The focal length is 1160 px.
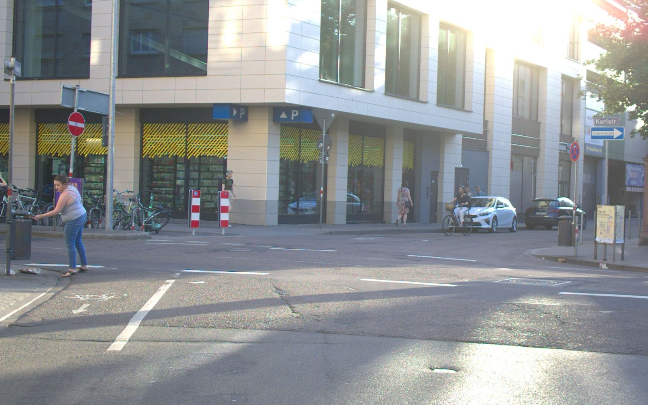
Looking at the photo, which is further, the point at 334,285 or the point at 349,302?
the point at 334,285

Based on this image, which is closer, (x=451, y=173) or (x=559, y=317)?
(x=559, y=317)

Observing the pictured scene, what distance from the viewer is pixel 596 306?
48.1 feet

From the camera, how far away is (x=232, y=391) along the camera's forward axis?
332 inches

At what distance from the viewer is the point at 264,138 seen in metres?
37.1

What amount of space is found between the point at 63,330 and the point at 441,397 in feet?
16.0

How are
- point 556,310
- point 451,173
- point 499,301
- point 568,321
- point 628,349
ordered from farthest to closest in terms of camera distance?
point 451,173
point 499,301
point 556,310
point 568,321
point 628,349

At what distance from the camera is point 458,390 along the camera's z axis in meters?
8.81

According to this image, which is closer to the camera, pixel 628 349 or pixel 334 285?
pixel 628 349

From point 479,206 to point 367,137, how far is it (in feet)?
18.7

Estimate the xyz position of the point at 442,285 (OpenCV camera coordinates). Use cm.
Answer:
(177, 127, 1699)

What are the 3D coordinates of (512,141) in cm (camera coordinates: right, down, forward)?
(926, -275, 5608)

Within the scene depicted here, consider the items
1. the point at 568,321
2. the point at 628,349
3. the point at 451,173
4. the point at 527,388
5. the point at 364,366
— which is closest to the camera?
the point at 527,388

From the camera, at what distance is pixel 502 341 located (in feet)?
38.0

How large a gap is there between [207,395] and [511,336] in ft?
15.1

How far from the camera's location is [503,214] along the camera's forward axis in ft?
144

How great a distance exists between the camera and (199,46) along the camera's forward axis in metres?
63.9

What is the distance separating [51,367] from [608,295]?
9.04m

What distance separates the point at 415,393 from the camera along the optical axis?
28.1 feet

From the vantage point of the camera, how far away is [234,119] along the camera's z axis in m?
36.3

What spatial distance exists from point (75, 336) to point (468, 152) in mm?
40767

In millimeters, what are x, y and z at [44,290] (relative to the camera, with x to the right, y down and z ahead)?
(-3771, 1234, 15701)

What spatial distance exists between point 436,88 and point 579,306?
100ft
